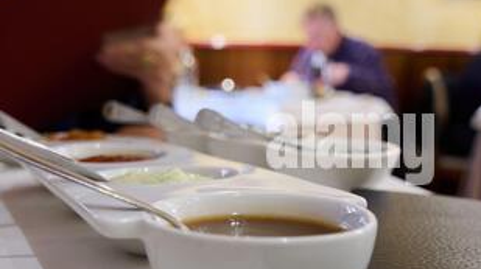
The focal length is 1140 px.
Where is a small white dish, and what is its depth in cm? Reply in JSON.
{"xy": [260, 262], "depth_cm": 47.2}
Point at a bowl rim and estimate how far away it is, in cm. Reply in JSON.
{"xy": [265, 241], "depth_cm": 47.1}
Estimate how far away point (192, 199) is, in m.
0.55
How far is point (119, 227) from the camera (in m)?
0.50
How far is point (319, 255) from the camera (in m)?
0.48
